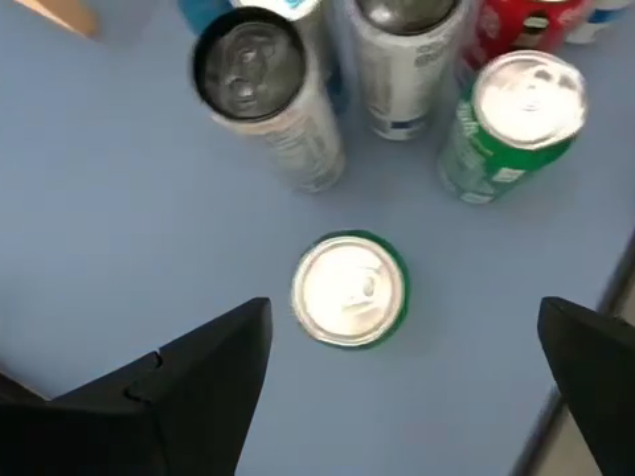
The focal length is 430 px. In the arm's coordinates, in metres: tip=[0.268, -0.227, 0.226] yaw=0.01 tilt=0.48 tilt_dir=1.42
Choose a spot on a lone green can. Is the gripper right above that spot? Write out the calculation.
Lone green can: at (351, 290)
Going straight down, the gripper lands at: (370, 306)
Error right in the image ≈ -0.010 m
Error up in the image ≈ 0.008 m
Image right, in the arm's axes = (cos(yaw), sin(yaw)) = (cos(0.01), sin(0.01)) = (1.000, 0.010)
Image up, in the arm's axes = (-sin(yaw), cos(yaw)) = (-0.010, 1.000)
Move = error right × image right + error up × image up = -0.010 × (1.000, 0.010) + 0.008 × (-0.010, 1.000) = (-0.010, 0.008) m
Target = tip + move = (0.268, -0.227) + (-0.010, 0.008) = (0.258, -0.219) m
Length of the move = √((-0.010)² + 0.008²) = 0.013 m
Lined up (within 0.02 m)? 0.013 < 0.02, so yes
